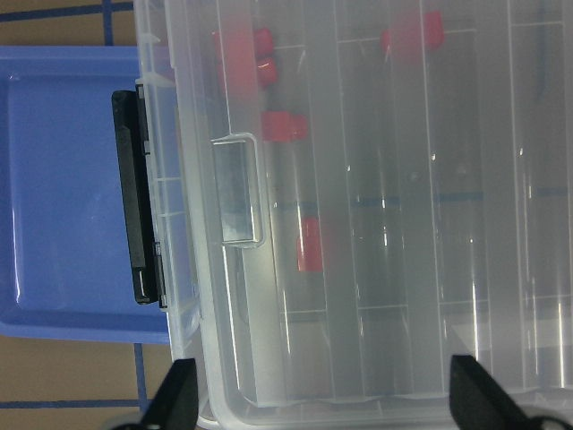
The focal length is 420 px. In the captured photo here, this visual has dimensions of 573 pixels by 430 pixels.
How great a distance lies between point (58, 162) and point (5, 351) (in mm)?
249

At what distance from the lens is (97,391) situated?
516 millimetres

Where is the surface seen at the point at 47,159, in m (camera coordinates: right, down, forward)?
(-0.284, -0.068, 0.489)

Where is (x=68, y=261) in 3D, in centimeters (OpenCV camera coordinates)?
(-26.5, 5.3, 49.9)

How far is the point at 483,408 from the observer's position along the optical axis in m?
0.119

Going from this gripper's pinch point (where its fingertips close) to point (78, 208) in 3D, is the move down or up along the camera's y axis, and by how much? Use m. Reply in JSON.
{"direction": "up", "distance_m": 0.067}

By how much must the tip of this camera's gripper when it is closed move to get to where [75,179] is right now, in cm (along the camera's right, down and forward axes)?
(-26.4, -10.1, 32.9)

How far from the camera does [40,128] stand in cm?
48.6

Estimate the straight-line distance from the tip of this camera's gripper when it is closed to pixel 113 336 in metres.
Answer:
0.397

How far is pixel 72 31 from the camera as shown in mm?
474

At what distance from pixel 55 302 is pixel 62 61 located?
0.927 ft

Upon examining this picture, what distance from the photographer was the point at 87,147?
48.4 cm

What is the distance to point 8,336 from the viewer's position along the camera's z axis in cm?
51.5

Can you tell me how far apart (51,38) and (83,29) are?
0.131ft

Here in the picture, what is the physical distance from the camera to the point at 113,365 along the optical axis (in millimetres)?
511

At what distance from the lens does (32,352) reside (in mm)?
515

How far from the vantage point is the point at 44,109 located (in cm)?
48.3

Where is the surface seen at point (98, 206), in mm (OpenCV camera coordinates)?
(-225, -12, 490)

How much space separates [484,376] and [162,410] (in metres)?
0.095

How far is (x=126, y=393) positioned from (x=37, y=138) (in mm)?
327

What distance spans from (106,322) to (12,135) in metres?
0.246
